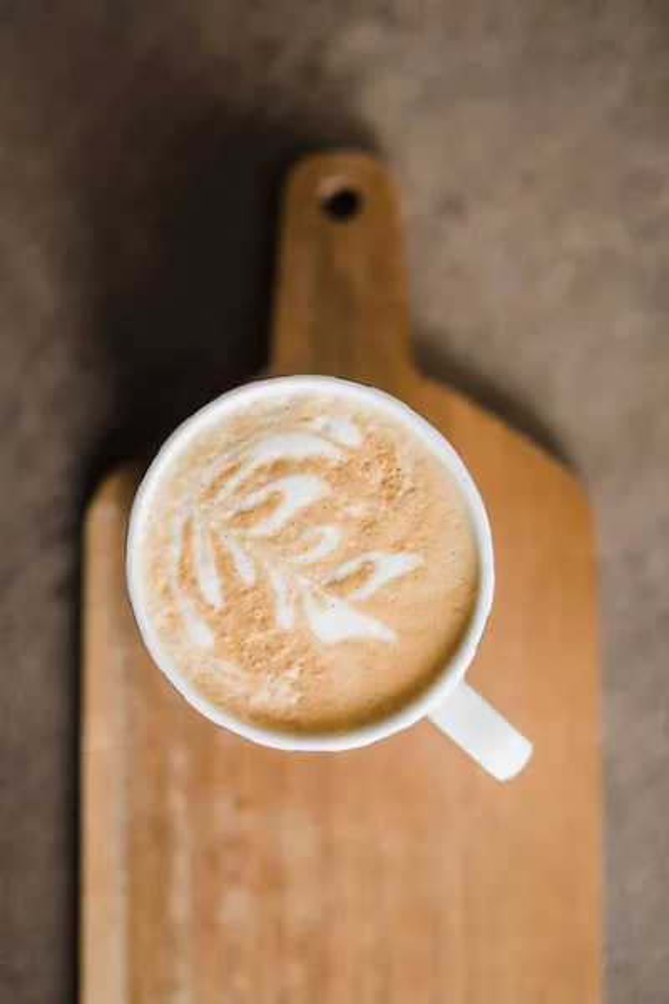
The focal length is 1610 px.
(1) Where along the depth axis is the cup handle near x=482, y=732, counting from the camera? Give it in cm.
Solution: 40.5 centimeters
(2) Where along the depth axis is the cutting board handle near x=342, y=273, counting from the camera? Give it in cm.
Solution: 45.7 centimeters
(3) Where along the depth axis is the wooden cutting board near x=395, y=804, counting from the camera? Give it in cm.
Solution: 44.6 centimeters
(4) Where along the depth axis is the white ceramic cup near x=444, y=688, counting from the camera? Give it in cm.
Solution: 39.9 centimeters
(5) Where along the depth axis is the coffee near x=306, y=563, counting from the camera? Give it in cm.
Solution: 40.5 centimeters
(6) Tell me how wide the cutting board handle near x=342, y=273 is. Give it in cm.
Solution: 3.6 centimeters
